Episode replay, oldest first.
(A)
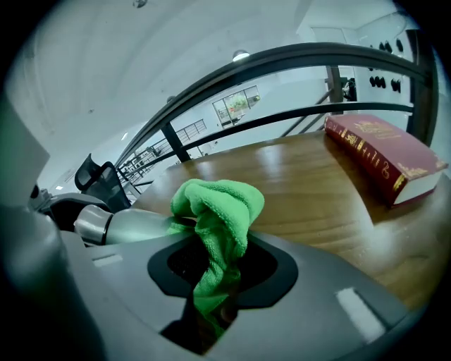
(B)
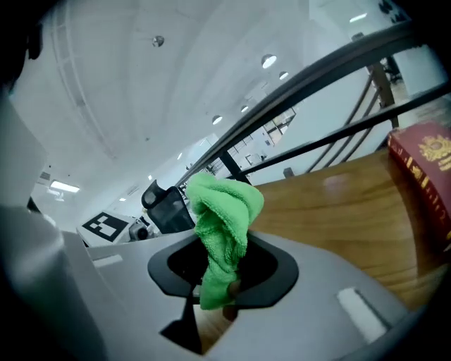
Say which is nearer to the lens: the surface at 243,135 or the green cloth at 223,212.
It looks like the green cloth at 223,212 is nearer.
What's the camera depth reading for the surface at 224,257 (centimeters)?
Its depth is about 7.1 centimeters.
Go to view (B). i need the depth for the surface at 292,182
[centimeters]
Around 33.7 centimeters.
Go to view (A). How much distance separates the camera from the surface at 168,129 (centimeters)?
Estimated at 51.4 centimeters.
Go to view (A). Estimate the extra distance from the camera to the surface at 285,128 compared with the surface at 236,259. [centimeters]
142.3 centimeters more distance.
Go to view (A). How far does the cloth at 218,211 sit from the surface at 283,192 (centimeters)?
About 13.0 centimeters, straight-line.
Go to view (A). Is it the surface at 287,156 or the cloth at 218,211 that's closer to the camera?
The nearer one is the cloth at 218,211.
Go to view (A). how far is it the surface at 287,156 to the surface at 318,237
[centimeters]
Estimated: 17.9 centimeters.
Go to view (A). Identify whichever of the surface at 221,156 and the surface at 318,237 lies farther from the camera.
The surface at 221,156 is more distant.
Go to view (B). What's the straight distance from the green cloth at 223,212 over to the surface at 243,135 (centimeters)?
44.7 centimeters
